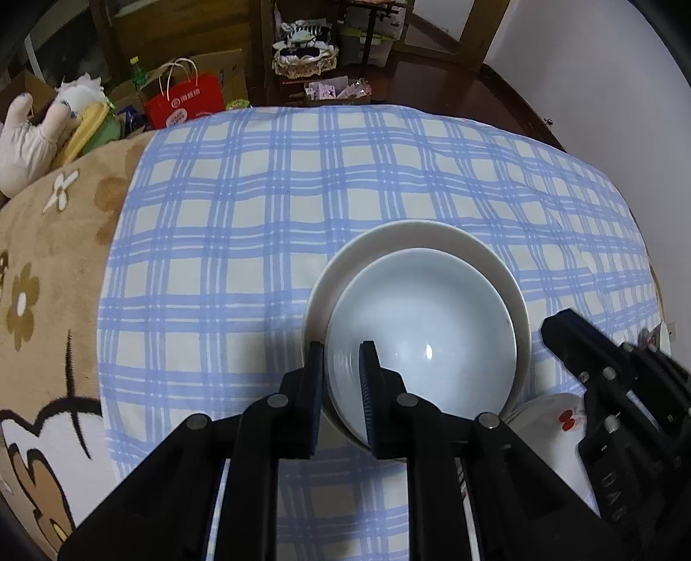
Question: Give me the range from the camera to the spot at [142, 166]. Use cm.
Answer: 20.8

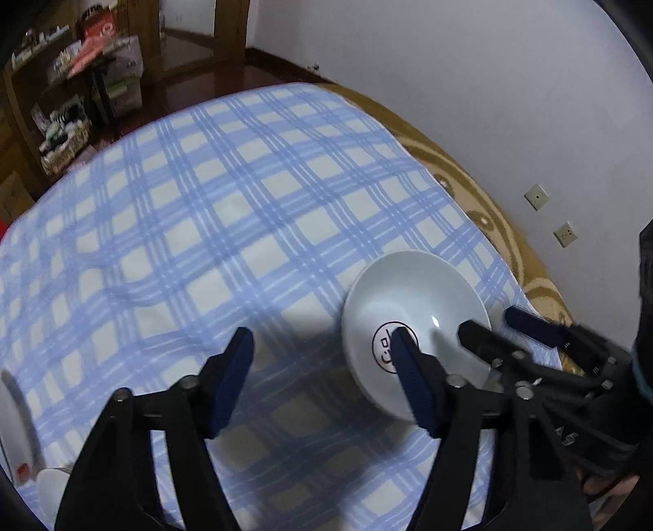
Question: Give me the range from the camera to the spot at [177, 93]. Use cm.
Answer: 106.3

